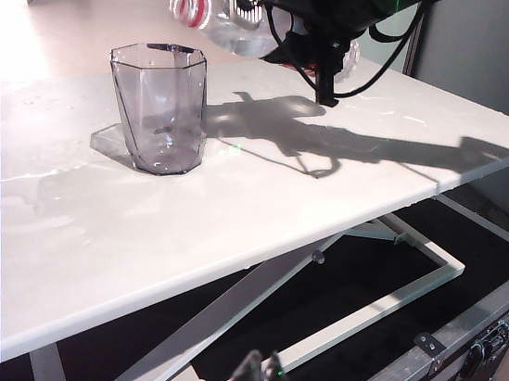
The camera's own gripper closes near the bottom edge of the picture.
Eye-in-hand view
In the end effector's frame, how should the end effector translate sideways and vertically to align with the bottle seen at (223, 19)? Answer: left by 6.8cm and up by 3.7cm
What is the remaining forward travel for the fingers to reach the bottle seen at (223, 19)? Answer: 35.3cm
